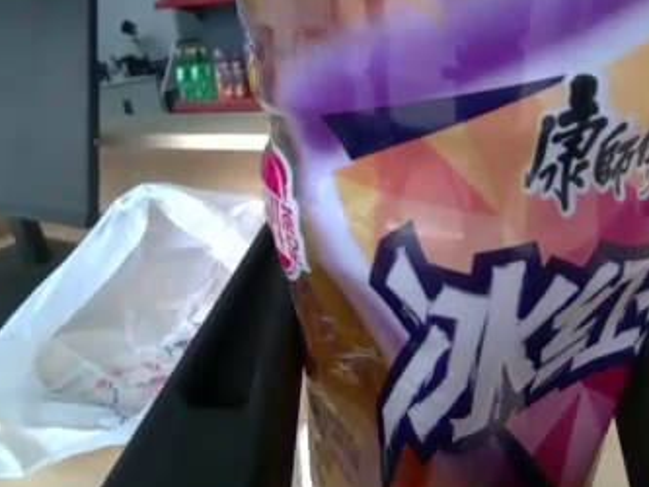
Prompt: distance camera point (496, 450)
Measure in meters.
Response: 0.084

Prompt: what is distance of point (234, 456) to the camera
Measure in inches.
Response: 2.9

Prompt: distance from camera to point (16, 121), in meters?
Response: 0.796

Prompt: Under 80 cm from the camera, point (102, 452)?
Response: Yes

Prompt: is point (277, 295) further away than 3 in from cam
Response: Yes

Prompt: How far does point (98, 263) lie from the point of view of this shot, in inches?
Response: 25.7

